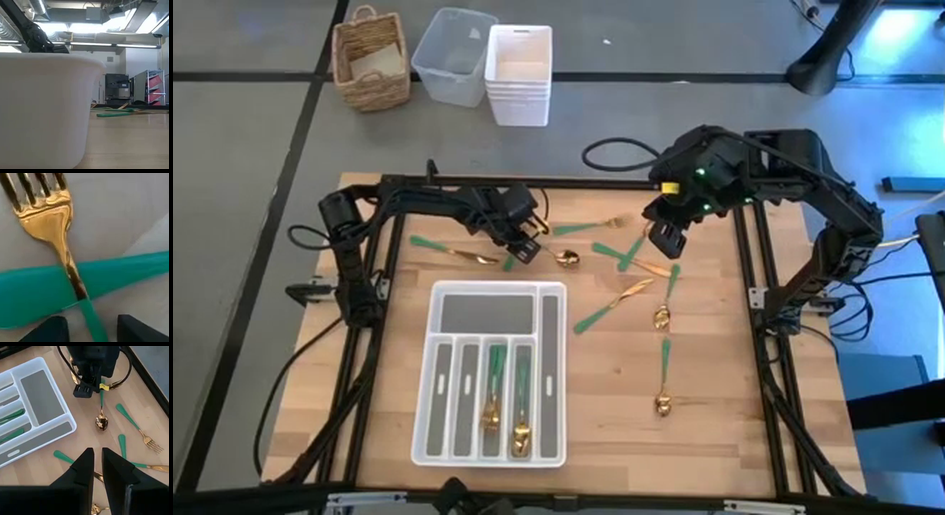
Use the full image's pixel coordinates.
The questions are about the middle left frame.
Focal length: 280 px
[INFO] sensor-to-gold-headed fork at pixel [48, 218] distance (mm): 101
[INFO] distance from camera to the spot at [165, 250] (mm): 106
[INFO] the spot at [113, 333] observed depth (mm): 103
[INFO] estimated 3D distance, the spot at [113, 333] to the gold-headed fork at pixel [48, 218] (mm): 49
[INFO] 3D distance between the spot at [165, 250] and the spot at [4, 284] (mm): 60
[INFO] the spot at [33, 249] distance from viewpoint (mm): 101
[INFO] the spot at [21, 187] → the spot at [3, 283] length (mm): 36
